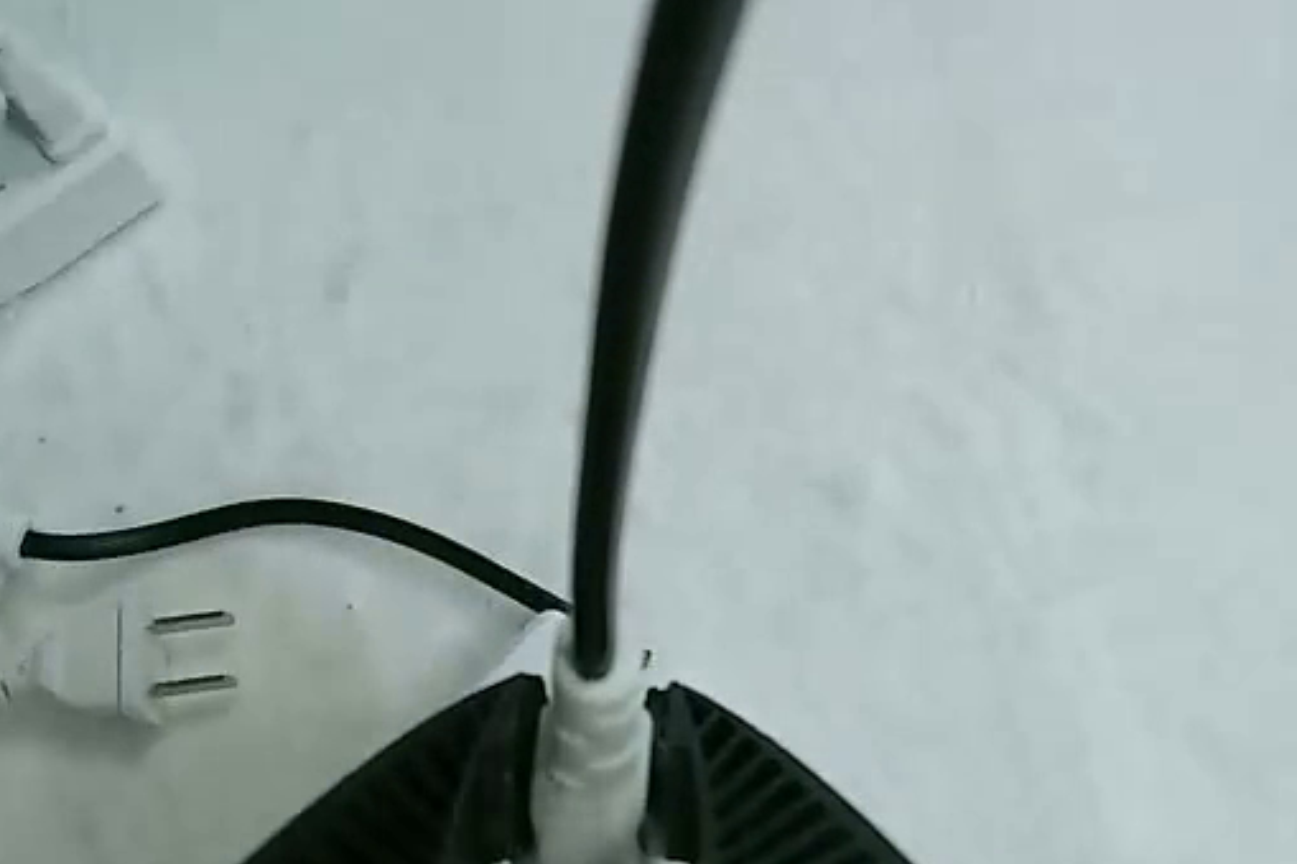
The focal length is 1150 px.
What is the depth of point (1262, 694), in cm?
20.4
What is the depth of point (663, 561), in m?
0.221
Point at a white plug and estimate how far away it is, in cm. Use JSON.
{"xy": [113, 658], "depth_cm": 22.4}
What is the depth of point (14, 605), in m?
0.230
